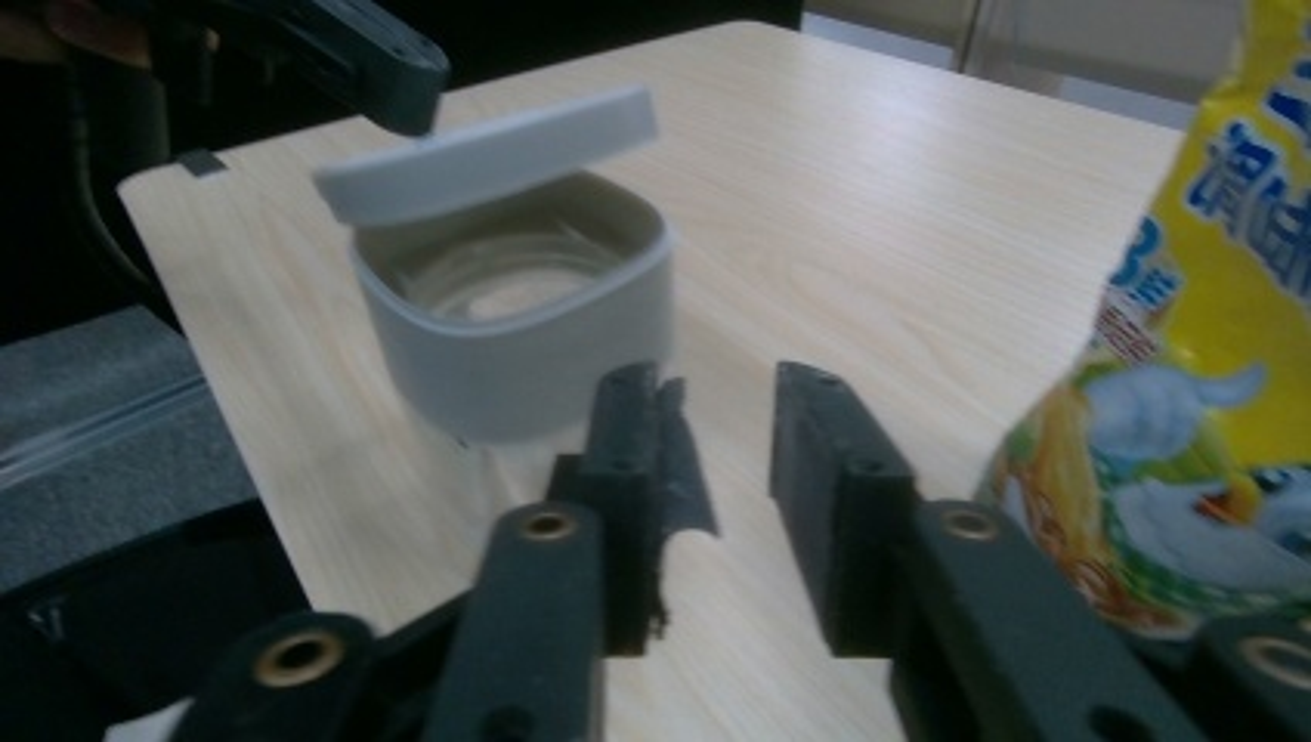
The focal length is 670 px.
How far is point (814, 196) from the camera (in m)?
0.406
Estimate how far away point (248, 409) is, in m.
0.279
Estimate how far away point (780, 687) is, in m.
0.187
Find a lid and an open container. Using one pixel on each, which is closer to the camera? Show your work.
Lid: pixel (486, 146), depth: about 19.2 cm
Open container: pixel (517, 332), depth: about 14.1 cm
Compare the depths: 14.1 < 19.2
Closer: open container
